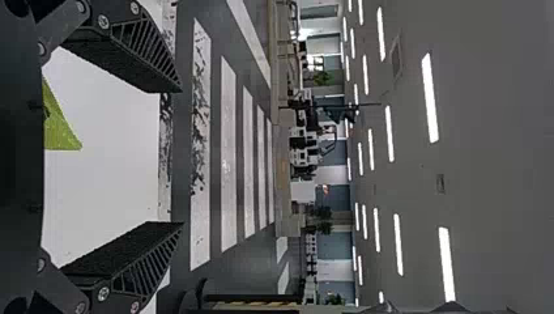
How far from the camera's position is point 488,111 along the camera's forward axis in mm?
2666

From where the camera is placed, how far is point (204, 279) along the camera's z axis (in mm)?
2594

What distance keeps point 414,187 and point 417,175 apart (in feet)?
0.910

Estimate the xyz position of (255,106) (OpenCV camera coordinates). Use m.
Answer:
(-0.461, -0.871, 5.040)

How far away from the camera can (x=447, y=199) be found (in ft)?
11.832

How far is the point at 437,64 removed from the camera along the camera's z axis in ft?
12.298

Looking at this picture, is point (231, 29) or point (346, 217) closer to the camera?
point (231, 29)

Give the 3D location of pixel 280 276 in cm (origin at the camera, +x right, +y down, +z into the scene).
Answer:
(-2.8, 291.0, 681.5)

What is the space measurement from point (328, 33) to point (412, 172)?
1002.7cm

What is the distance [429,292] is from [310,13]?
1207.9cm

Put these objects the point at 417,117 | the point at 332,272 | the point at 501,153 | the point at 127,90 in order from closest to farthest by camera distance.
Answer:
the point at 127,90 → the point at 501,153 → the point at 417,117 → the point at 332,272

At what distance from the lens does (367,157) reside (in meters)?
9.298

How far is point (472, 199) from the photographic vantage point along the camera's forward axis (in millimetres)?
3010

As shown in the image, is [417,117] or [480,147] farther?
[417,117]

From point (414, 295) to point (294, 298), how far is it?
143.22 inches

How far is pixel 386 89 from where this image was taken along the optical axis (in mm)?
6570

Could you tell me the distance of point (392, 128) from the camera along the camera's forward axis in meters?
6.138

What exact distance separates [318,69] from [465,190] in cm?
1115.1

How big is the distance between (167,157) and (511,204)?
283.0 centimetres

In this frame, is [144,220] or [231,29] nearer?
[144,220]

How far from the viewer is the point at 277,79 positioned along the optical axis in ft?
22.696

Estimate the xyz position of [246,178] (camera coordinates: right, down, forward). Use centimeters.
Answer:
(-52.0, 33.7, 420.8)

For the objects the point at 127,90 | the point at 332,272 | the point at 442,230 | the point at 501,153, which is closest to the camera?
the point at 127,90
